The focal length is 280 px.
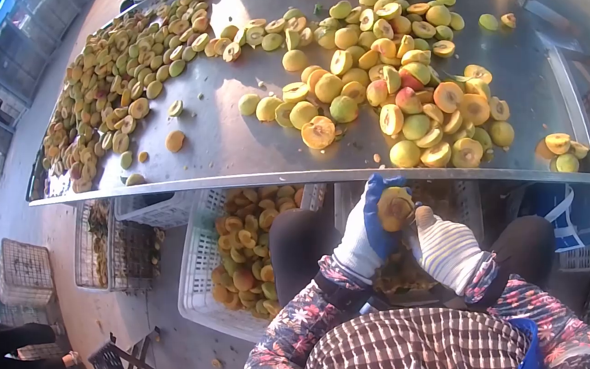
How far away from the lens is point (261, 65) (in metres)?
0.733

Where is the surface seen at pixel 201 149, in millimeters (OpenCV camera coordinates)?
(-240, -91, 684)

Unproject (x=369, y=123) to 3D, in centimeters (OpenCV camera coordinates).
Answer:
(15.5, -13.2, 57.6)

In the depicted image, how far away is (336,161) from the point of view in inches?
22.25

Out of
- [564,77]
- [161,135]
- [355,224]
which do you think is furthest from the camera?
[161,135]

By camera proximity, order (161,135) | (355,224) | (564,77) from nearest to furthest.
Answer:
1. (355,224)
2. (564,77)
3. (161,135)

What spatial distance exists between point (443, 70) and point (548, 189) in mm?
453

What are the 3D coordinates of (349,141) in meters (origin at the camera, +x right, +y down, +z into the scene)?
(0.112, -0.091, 0.574)

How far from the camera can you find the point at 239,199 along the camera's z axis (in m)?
0.917

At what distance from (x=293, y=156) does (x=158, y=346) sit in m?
1.073

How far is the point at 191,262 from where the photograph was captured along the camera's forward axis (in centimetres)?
78.0

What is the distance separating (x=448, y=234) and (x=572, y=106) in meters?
0.560

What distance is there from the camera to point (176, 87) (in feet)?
2.659

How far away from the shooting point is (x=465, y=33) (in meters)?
0.603

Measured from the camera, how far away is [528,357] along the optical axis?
168 mm

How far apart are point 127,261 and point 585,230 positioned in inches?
63.01

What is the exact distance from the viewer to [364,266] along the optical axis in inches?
14.23

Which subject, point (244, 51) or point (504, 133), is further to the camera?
point (244, 51)

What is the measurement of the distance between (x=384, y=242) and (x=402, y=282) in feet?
1.165

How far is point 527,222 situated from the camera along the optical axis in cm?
36.9

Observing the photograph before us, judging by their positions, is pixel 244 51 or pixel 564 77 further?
pixel 244 51

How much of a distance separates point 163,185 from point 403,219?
567 millimetres
